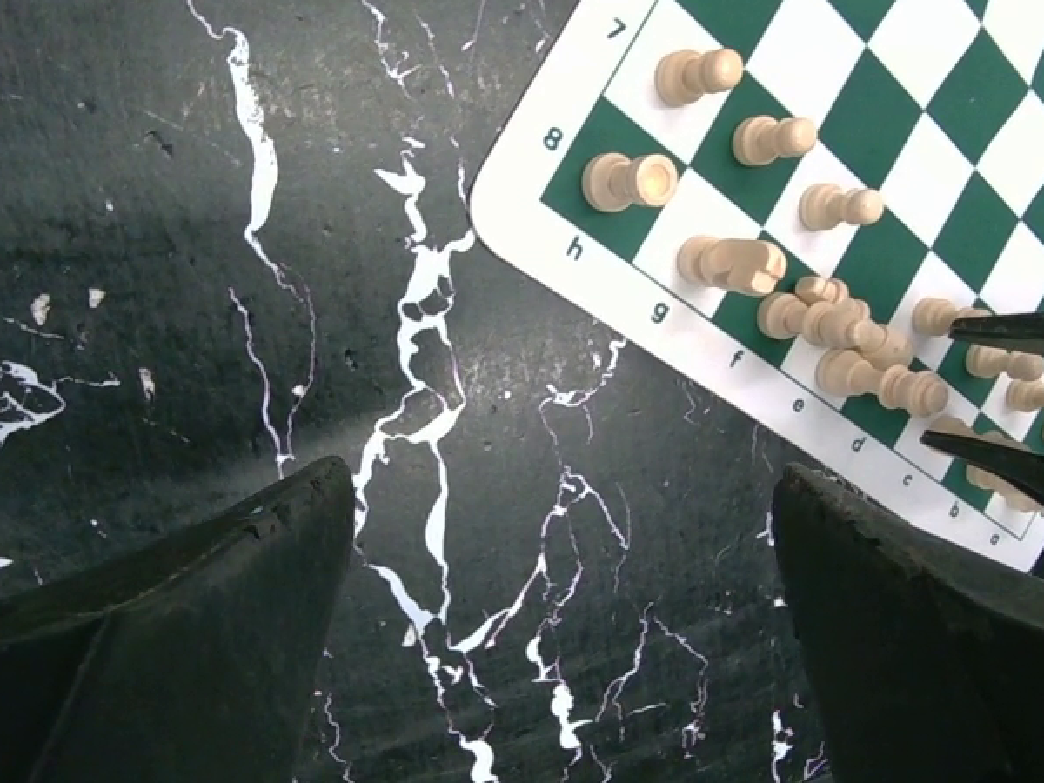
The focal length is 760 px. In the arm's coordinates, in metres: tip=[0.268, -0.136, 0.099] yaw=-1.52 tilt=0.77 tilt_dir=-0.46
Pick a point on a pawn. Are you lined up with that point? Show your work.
Pawn: at (768, 140)
Where the gripper would land if lowered straight down: (440, 387)
Error right in the picture: about 0.100 m
Error up in the picture: about 0.073 m
Picture right, in the arm's axes = (cos(yaw), sin(yaw)) = (cos(-1.52), sin(-1.52)) = (0.051, -0.999)
Picture up, in the arm's axes = (-sin(yaw), cos(yaw)) = (0.999, 0.051)
Move = error right * picture right + error up * picture up = 0.100 * (0.051, -0.999) + 0.073 * (0.999, 0.051) = (0.078, -0.096) m
New position = tip + move = (0.268, -0.136) + (0.078, -0.096) = (0.346, -0.232) m
Length of the move = sqrt(0.078^2 + (-0.096)^2) = 0.124 m
Lined up (within 0.02 m)? 0.124 >= 0.02, so no
